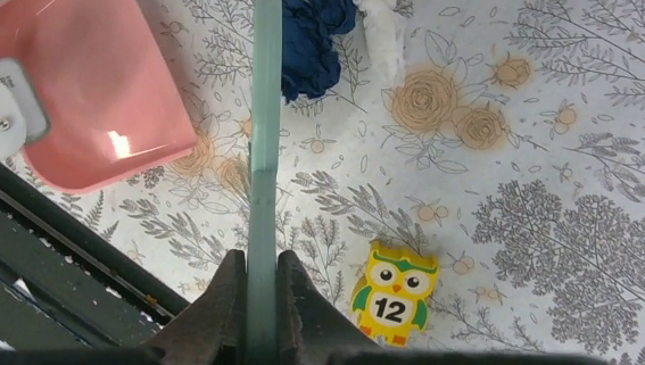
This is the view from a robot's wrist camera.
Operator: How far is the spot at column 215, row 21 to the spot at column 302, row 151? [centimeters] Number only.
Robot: 11.0
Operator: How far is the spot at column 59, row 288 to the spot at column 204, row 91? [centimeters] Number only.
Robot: 22.1
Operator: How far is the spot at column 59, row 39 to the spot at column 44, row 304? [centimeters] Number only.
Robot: 23.1
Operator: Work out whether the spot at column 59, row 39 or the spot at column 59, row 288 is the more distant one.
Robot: spot at column 59, row 288
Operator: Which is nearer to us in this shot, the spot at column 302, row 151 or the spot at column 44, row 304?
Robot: spot at column 302, row 151
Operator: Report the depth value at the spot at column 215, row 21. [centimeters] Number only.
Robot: 34.0
